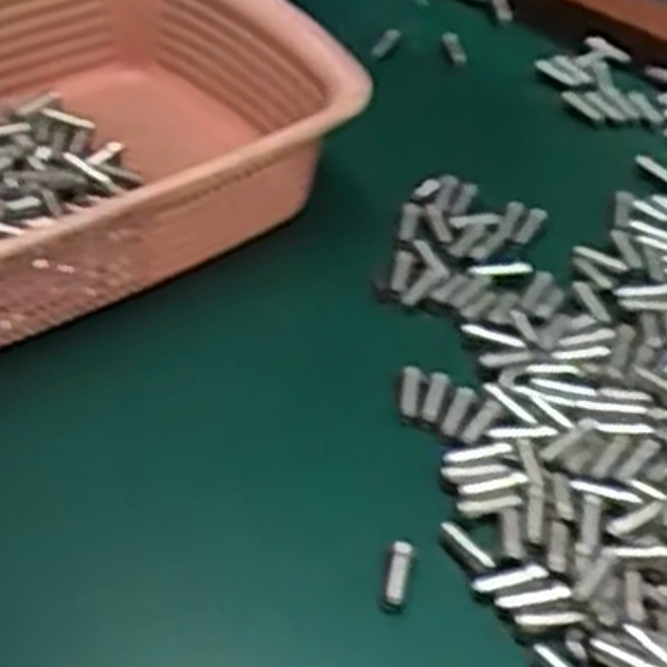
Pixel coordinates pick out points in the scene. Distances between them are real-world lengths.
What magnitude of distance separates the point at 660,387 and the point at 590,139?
0.224 m

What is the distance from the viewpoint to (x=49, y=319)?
543 millimetres

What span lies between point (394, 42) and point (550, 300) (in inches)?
10.63

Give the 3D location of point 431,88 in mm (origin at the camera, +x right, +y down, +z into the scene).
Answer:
(60, -151, 768)

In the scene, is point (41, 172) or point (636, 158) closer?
point (41, 172)

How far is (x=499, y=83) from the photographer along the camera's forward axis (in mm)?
767

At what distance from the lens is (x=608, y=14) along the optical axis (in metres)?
0.832

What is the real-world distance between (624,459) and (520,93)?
0.323 metres

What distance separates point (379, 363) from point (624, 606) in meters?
0.179

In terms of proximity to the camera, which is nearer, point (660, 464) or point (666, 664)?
point (666, 664)

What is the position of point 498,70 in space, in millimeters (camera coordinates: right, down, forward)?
(102, -162, 774)

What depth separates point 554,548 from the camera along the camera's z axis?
0.464 meters

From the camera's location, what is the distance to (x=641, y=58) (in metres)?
0.778

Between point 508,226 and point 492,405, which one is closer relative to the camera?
point 492,405

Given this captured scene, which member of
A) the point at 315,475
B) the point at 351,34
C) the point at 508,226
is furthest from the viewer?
the point at 351,34

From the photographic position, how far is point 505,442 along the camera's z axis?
1.668 ft

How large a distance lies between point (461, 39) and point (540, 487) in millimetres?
379

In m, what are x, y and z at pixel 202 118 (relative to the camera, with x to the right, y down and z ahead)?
(-0.076, -0.123, 0.699)

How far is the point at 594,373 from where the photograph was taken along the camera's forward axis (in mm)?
546

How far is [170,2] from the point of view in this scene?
66.5 cm

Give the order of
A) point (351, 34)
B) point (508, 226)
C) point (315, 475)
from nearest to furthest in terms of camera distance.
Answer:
point (315, 475)
point (508, 226)
point (351, 34)

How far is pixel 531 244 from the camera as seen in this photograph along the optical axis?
0.628 meters

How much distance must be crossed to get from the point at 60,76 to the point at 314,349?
0.826 ft
